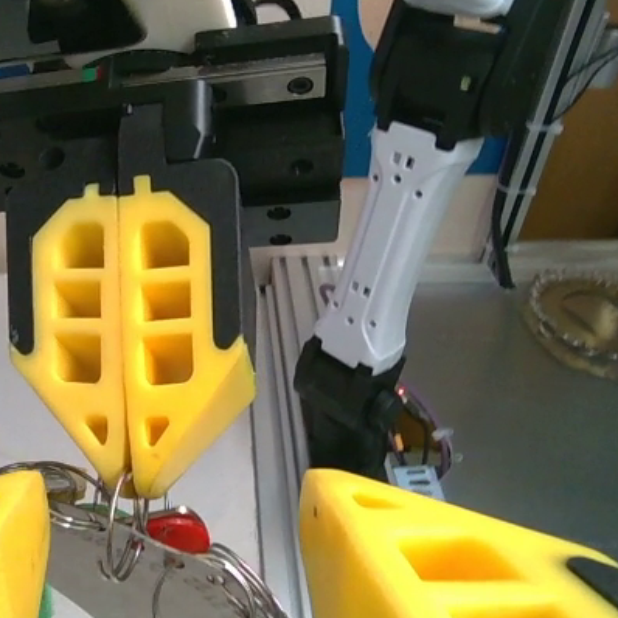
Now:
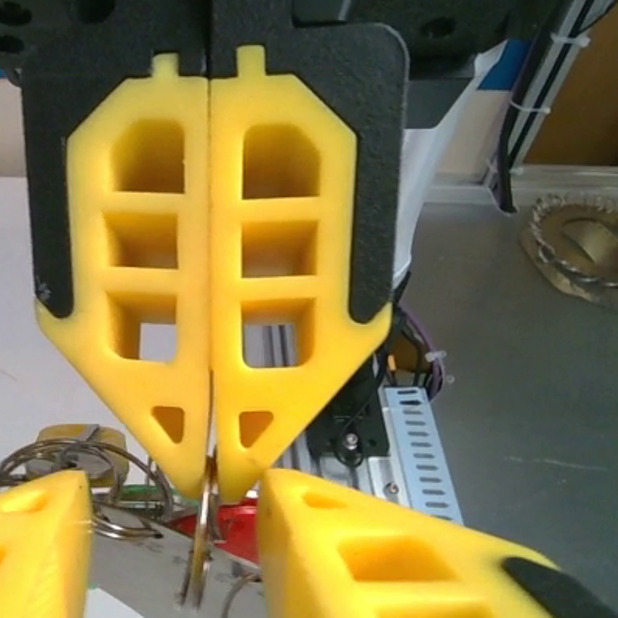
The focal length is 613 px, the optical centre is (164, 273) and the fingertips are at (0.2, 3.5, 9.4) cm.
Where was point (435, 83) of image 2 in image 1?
[316, 203]
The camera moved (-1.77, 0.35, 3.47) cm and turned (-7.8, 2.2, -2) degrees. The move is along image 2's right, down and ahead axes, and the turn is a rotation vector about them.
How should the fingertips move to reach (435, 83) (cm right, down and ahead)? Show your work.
Same point in image 1: (316, 203)
Lens distortion: small
Corrected for the turn = (316, 203) rotated by (7.8, -2.2, 2) degrees = (298, 123)
Shift in x = 298 - 435 = -137 px
Pixels from centre = 298 - 164 = 134 px
Depth = (focal length * move right - pixels from centre * move ahead) / shift = (613 * (-1.77) - 134 * 3.47) / (-137) = (-1085.01 - 464.98) / (-137) = -1549.99 / (-137) = 11.3 cm
Right of the camera = (x - centre x) * depth / focal length = (435 - 164) * 11.3 / 613 = 5.0 cm
Down from the camera = (y - centre y) * depth / focal length = (83 - 273) * 11.3 / 613 = -3.5 cm
Offset = (right, down, depth) - fingertips = (5.0, -3.5, 11.3) - (0.2, 3.5, 9.4) = (4.8, -7.0, 1.9) cm
Is that point where the fingertips would close? no
